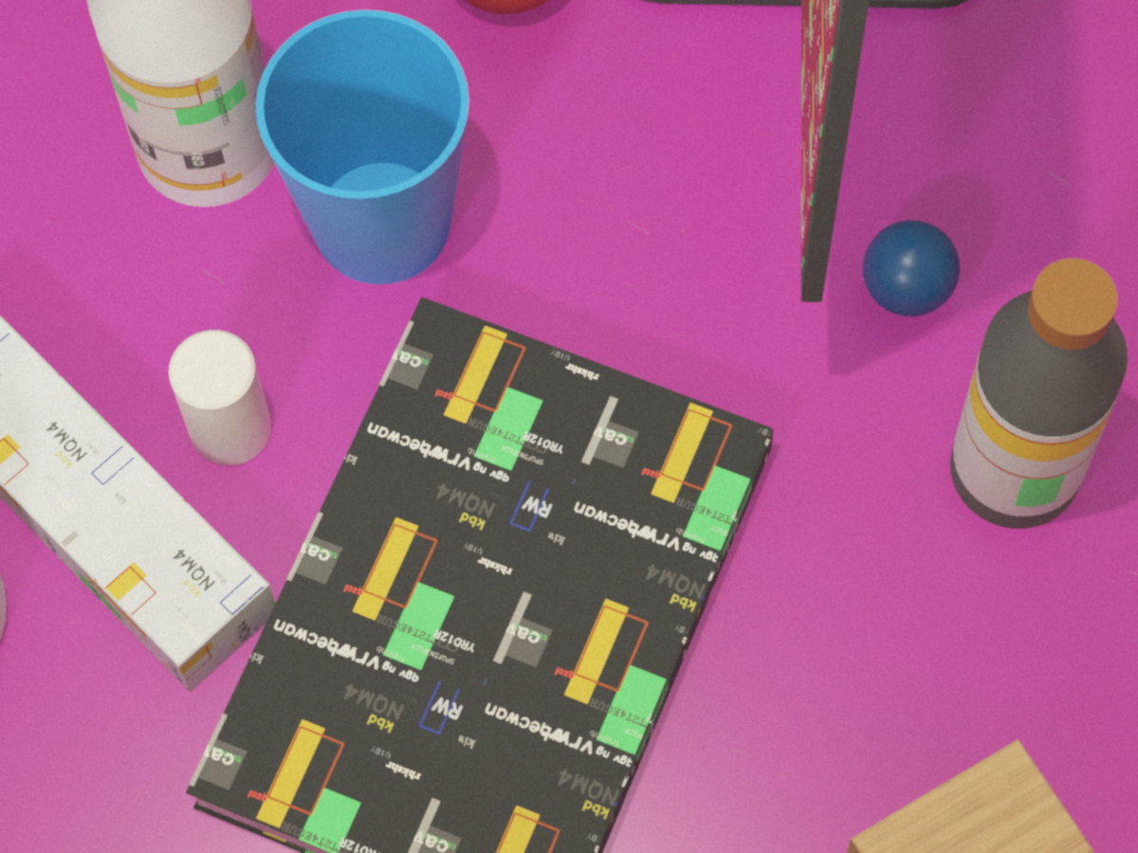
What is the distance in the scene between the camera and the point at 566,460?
1.182 metres

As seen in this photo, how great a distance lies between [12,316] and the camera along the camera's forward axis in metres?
1.234

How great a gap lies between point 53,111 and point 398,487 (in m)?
0.240

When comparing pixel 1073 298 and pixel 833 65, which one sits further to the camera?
pixel 1073 298

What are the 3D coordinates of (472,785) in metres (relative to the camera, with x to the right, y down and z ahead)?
(-0.037, 0.137, 1.132)

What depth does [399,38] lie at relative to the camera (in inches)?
46.20

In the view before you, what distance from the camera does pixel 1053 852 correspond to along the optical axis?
3.555 ft

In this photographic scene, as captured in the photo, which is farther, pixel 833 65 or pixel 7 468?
pixel 7 468

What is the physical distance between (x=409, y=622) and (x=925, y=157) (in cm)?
30.3

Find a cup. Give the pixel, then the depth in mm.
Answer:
(366, 136), 1236 mm

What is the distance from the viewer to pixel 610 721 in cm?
114.1

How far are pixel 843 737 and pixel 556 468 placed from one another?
156 millimetres

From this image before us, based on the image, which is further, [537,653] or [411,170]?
[411,170]

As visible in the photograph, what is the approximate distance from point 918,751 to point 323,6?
415 millimetres

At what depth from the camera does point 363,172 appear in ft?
4.110

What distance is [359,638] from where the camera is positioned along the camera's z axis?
3.789ft

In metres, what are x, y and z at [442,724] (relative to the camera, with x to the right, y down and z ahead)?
(-0.049, 0.115, 1.141)

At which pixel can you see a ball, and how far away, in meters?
[910, 268], 1.195 meters

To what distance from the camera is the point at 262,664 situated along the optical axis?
115.1 cm
